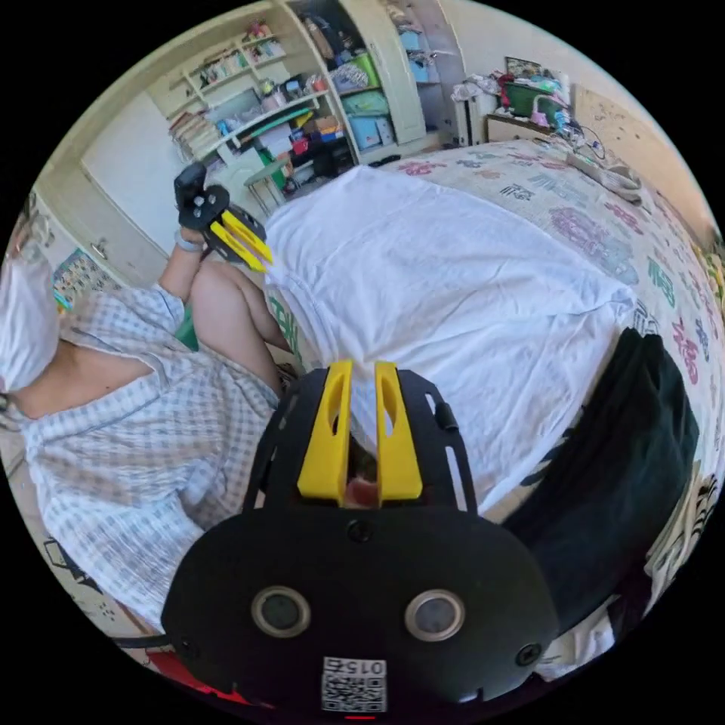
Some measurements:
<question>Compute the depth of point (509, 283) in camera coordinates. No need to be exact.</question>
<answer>21 cm</answer>
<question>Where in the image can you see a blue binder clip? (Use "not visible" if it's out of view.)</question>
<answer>not visible</answer>
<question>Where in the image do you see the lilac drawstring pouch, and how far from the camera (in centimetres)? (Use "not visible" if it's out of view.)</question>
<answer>not visible</answer>
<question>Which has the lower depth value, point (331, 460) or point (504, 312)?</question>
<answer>point (331, 460)</answer>
